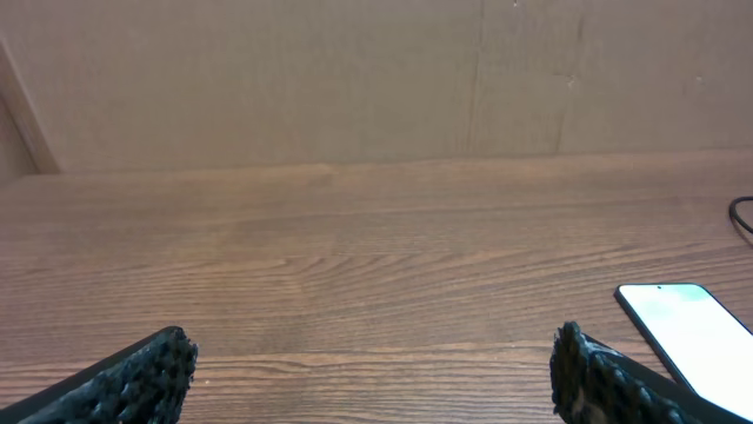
Please say whether the phone lies to the right of the robot's hand. Yes or no? Answer: Yes.
gripper pushed 300 mm where it points... still short of the phone? Yes or no? Answer: No.
